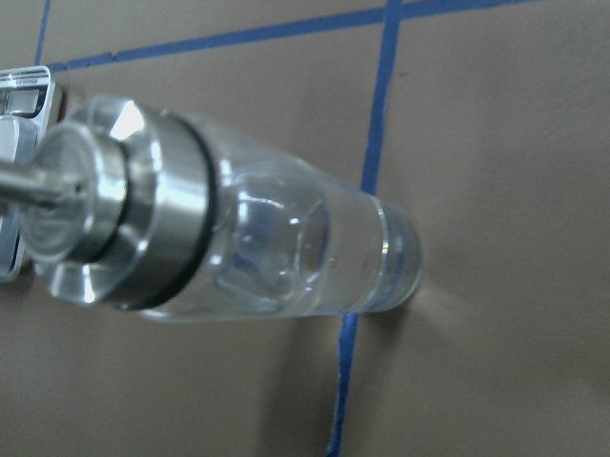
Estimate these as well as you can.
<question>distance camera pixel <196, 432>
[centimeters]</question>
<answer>Around 29.4 centimeters.</answer>
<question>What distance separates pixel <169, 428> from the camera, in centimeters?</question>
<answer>Around 30.7 centimeters.</answer>
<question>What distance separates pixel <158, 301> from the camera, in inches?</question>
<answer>Around 4.4 inches.</answer>
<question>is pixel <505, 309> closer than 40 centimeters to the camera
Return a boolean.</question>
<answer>True</answer>
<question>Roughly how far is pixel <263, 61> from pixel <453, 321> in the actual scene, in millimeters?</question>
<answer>Around 207 millimeters.</answer>
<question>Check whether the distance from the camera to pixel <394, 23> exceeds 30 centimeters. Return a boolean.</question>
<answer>False</answer>
